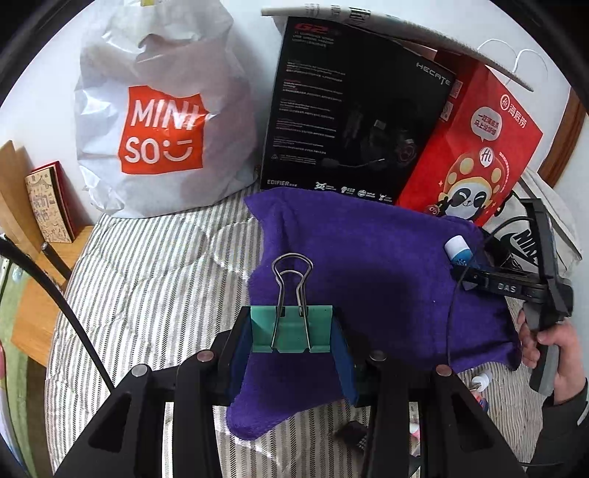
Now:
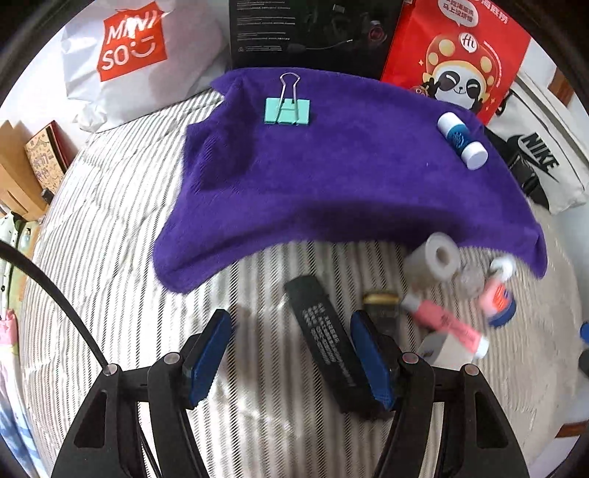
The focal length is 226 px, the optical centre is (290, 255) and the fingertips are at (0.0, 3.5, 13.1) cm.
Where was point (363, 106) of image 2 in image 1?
[383, 236]
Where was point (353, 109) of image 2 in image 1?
[374, 240]
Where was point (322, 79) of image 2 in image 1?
[351, 210]
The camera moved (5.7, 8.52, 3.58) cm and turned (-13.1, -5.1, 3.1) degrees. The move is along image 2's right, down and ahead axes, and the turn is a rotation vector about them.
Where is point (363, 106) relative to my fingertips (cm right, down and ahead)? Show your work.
Same point in image 1: (383, 236)
Lens distortion: too large to triangulate
Estimated depth ≈ 21.7 cm
Right of the camera ≈ 8.6 cm
Down from the camera ≈ -17.8 cm
From the fingertips = (right, down, depth) - fingertips = (8.6, -17.8, 21.7) - (0.0, 3.5, 13.1) = (8.6, -21.3, 8.6) cm
Is that point where the fingertips would close? no
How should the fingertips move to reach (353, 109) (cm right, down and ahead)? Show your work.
Same point in image 1: (374, 240)
Lens distortion: too large to triangulate
Estimated depth ≈ 21.3 cm
Right of the camera ≈ 7.2 cm
Down from the camera ≈ -16.8 cm
From the fingertips = (right, down, depth) - fingertips = (7.2, -16.8, 21.3) - (0.0, 3.5, 13.1) = (7.2, -20.3, 8.2) cm
Is that point where the fingertips would close? no
